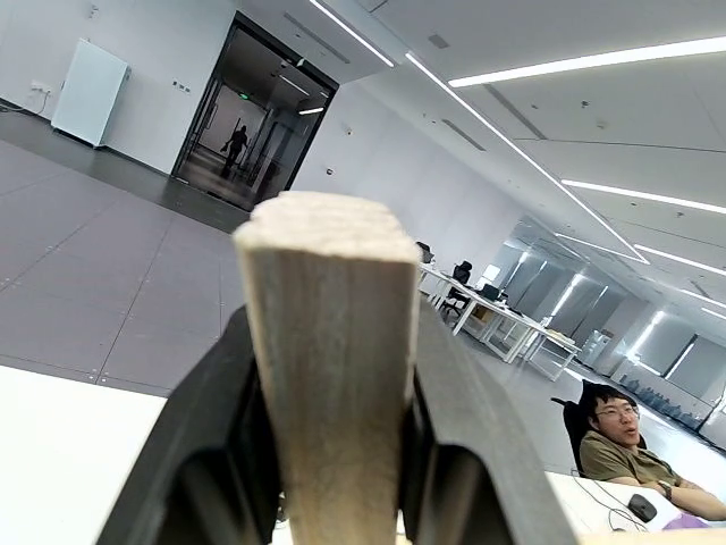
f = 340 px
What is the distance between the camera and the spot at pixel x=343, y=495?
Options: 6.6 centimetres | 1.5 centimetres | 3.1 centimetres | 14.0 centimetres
6.6 centimetres
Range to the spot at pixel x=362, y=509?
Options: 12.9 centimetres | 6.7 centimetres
6.7 centimetres
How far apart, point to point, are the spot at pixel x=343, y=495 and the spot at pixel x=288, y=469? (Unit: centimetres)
1.2 centimetres
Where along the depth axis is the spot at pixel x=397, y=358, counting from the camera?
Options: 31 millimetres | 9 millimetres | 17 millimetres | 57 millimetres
57 millimetres
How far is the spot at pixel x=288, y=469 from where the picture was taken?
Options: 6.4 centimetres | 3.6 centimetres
6.4 centimetres
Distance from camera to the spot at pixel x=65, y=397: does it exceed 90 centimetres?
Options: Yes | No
No
